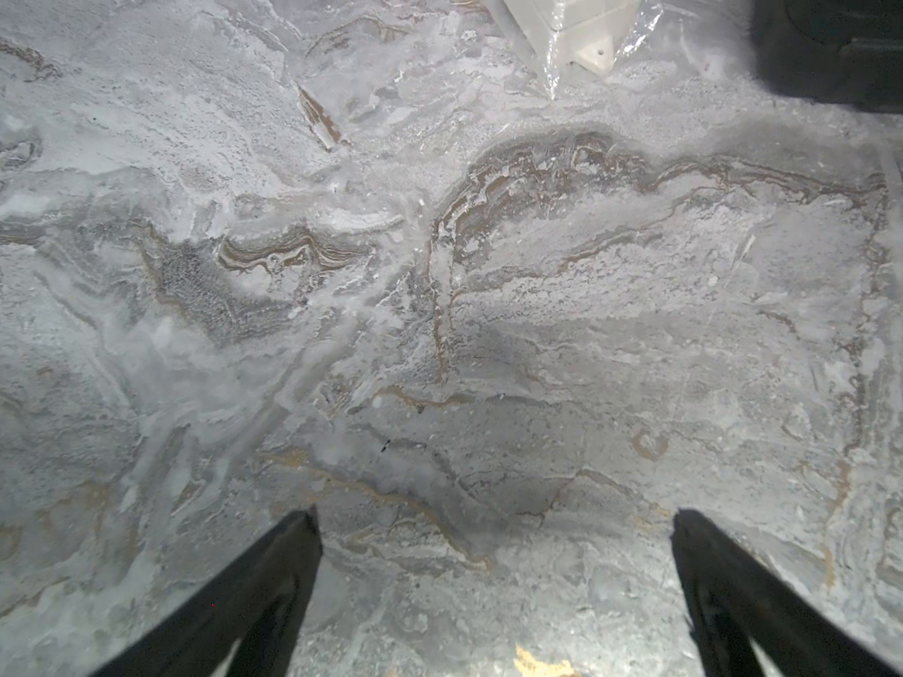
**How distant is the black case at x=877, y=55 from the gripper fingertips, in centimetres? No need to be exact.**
23 centimetres.

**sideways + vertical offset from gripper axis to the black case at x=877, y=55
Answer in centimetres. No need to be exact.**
Right by 16 centimetres, then up by 11 centimetres.

